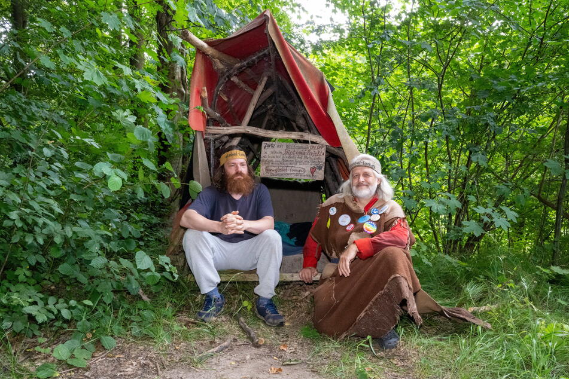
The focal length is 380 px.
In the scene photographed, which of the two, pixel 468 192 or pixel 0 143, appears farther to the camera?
pixel 468 192

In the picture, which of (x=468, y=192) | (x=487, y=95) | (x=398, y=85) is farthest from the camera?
(x=398, y=85)

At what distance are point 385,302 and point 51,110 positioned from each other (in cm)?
316

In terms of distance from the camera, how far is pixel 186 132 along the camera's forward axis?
5.29 meters

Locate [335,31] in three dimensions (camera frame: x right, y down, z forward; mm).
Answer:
(717, -2205, 5324)

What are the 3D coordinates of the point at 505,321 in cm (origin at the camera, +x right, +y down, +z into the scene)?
(163, 97, 281)

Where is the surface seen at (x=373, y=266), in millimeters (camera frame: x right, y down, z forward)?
(607, 531, 2619)

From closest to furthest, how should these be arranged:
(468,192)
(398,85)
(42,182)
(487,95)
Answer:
1. (42,182)
2. (487,95)
3. (468,192)
4. (398,85)

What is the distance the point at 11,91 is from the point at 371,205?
10.3 feet

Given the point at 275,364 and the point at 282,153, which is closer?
the point at 275,364

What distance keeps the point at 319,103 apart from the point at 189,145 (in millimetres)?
2318

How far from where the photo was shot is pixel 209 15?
180 inches

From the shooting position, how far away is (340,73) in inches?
268

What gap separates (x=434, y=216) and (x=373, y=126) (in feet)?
5.68

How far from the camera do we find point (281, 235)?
15.9ft

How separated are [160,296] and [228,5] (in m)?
4.55

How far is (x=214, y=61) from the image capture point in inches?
160

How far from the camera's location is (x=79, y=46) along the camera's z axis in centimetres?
257

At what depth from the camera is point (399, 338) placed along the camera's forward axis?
265 centimetres

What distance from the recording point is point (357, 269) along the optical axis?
2754 mm

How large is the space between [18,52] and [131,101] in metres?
0.94

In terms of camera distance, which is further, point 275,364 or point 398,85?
point 398,85

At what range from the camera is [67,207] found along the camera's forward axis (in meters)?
2.84
